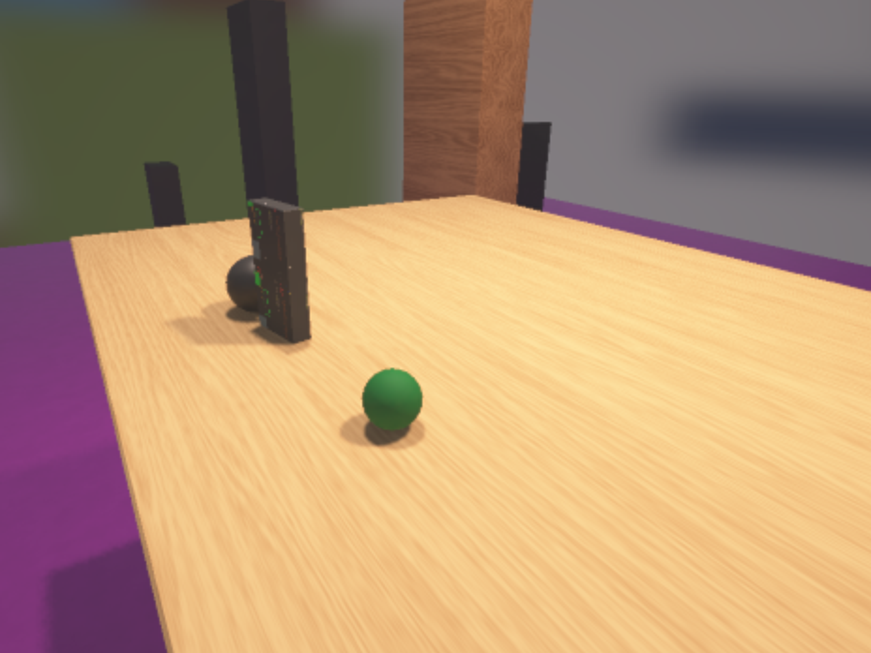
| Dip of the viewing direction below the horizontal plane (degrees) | 24 deg |
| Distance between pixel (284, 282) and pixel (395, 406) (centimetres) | 17.7 centimeters |
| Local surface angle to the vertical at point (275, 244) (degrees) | 0 deg |
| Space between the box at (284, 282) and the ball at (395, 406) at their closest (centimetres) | 13.1 centimeters |
